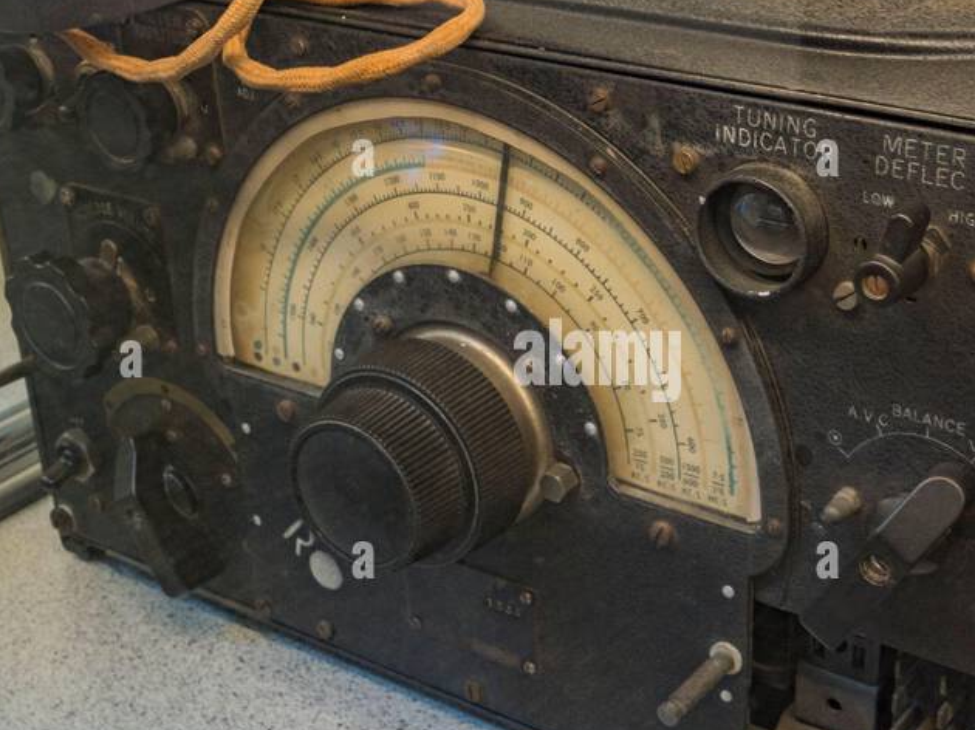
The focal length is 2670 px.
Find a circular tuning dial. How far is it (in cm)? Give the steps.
Position in the image: (415, 453)
Edge pixels: (301, 501), (519, 410)
Apparent size = √((519 − 301)² + (501 − 410)²) = 236 px
True size ≈ 7.0 cm
Depth = focal length × true size / apparent size = 2670 × 7.0 / 236 = 79.2 cm
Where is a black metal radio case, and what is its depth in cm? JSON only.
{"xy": [833, 381], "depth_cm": 73.9}
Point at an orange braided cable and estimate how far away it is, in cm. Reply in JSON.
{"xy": [240, 5], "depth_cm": 78.8}
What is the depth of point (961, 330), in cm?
71.0
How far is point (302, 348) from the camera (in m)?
0.865
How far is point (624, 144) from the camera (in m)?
0.749
